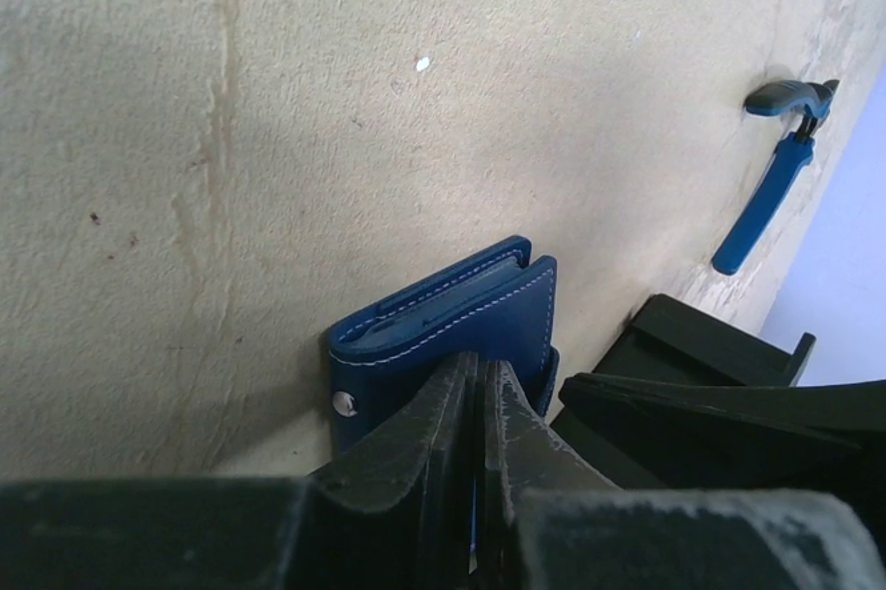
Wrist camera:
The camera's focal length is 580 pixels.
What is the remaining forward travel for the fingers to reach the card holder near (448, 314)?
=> 5 mm.
